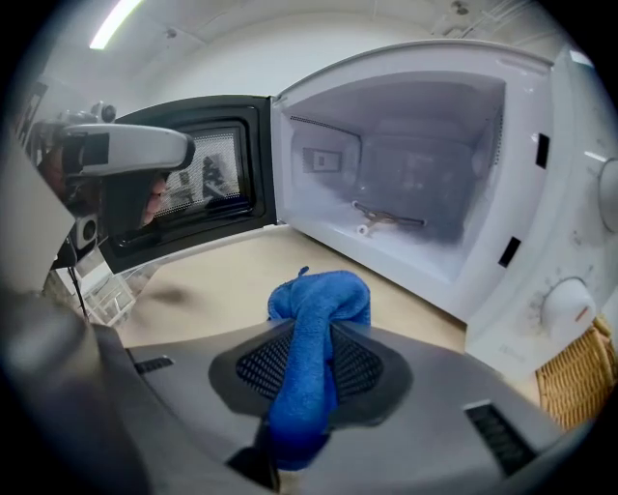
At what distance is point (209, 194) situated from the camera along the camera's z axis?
21.2 cm

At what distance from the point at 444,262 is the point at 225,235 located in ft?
1.113

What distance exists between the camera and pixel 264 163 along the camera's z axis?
9.00 inches

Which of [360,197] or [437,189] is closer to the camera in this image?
[437,189]

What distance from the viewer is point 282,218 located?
0.955ft

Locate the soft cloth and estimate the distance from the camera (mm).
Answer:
[324,294], 103 mm

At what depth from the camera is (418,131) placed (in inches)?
8.82

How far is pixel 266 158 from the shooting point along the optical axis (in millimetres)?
225

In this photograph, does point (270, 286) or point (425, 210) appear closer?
point (270, 286)

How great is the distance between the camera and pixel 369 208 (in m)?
0.319

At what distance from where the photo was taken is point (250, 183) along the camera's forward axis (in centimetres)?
23.9

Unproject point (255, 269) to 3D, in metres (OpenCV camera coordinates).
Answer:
(-0.081, 0.031, 0.201)

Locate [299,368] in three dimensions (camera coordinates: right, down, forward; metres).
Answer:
(-0.008, 0.084, 0.085)

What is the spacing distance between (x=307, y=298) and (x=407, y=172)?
14.50 inches

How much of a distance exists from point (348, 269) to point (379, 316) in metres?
0.079

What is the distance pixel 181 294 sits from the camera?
0.496 feet

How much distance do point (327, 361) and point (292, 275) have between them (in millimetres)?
116

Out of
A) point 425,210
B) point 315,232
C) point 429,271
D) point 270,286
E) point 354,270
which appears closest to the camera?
point 429,271
